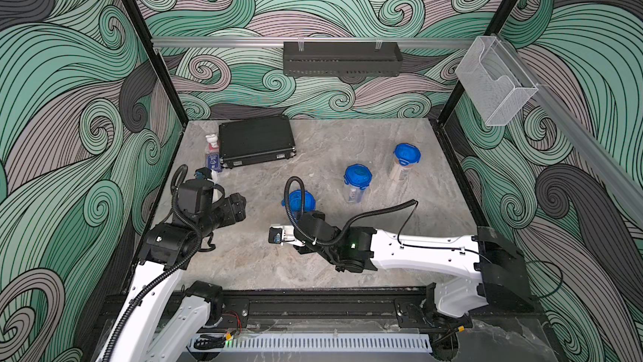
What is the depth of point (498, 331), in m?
0.720
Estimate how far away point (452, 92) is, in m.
1.151
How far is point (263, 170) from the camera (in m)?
1.070
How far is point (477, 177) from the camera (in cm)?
103.8
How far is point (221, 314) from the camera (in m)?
0.687
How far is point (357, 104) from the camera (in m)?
1.218
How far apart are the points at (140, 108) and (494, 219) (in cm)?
130.2
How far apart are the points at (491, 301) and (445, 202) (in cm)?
56.3
